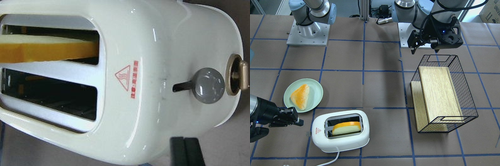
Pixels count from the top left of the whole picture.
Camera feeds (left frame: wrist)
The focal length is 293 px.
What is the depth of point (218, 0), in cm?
33.0
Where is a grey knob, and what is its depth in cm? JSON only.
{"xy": [210, 86], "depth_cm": 19.2}
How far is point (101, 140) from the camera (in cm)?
20.8
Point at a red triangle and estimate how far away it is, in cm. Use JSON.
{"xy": [125, 76], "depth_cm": 19.4}
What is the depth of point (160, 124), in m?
0.191
